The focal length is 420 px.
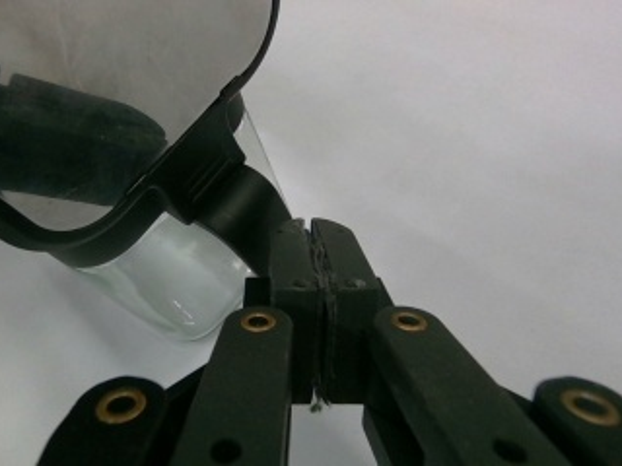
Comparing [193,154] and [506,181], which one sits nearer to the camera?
[193,154]

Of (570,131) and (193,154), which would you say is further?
(570,131)

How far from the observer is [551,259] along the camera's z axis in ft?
0.504

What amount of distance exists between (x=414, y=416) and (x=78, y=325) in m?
0.168

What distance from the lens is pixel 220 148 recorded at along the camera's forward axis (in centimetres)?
9.9

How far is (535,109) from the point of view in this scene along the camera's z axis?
0.625 feet

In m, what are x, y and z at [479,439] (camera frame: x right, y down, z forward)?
(0.019, 0.023, 0.049)

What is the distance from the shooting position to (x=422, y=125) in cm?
19.9

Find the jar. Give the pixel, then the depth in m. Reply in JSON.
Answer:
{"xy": [172, 278], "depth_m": 0.181}

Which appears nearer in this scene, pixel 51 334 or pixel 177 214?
pixel 177 214

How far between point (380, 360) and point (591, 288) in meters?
0.112

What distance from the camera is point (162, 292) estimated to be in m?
0.178

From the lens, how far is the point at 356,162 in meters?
0.195

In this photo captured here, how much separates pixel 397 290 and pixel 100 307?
12.8 cm

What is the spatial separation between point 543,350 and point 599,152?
0.085 m

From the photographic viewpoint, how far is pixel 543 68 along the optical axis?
203 millimetres

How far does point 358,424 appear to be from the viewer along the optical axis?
137 millimetres

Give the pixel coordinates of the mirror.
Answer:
[84, 59]

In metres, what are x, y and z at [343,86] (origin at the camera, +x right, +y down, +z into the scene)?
(0.016, -0.078, 0.226)
